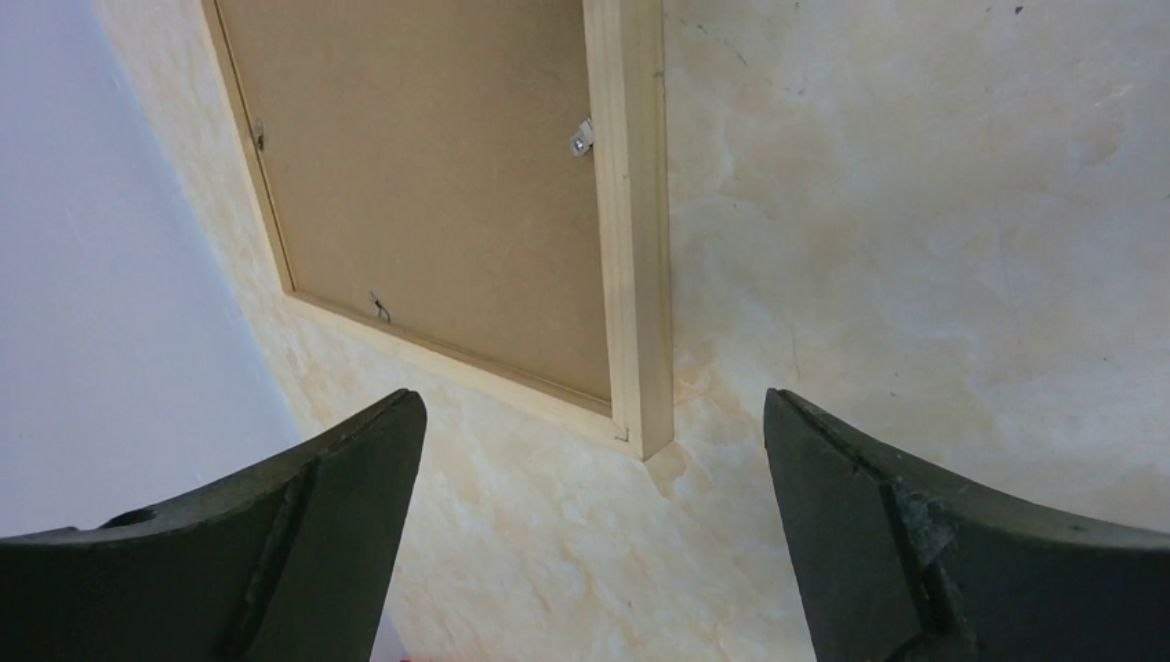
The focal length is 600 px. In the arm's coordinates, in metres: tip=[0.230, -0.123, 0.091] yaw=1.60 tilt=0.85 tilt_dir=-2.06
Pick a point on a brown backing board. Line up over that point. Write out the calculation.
Brown backing board: at (415, 97)
Where the gripper would land: (754, 315)
Error right in the picture ≈ -0.173 m
Error up in the picture ≈ 0.055 m
Picture right, in the arm's axes = (cos(yaw), sin(yaw)) = (cos(1.60), sin(1.60)) = (-0.029, 1.000)
Picture up, in the arm's axes = (-sin(yaw), cos(yaw)) = (-1.000, -0.029)
Move = error right · picture right + error up · picture up = -0.173 · (-0.029, 1.000) + 0.055 · (-1.000, -0.029) = (-0.050, -0.175) m
Target = tip + move = (0.230, -0.123) + (-0.050, -0.175) = (0.180, -0.298) m
Length of the move = √((-0.050)² + (-0.175)²) = 0.182 m
Lined up before the move (within 0.02 m)? 0.182 ≥ 0.02, so no
